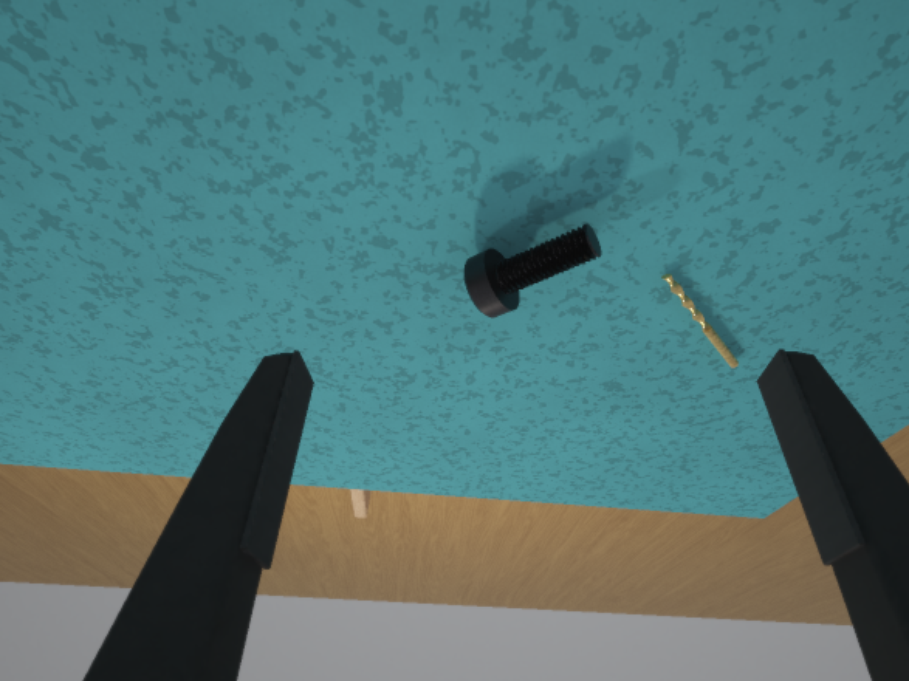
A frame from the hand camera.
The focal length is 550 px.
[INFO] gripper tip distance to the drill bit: 0.091m
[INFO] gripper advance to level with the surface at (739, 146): 0.052m
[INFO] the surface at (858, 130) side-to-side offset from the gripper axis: 0.077m right
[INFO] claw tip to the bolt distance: 0.043m
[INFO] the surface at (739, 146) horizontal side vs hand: right
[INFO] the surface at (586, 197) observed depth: 0.145m
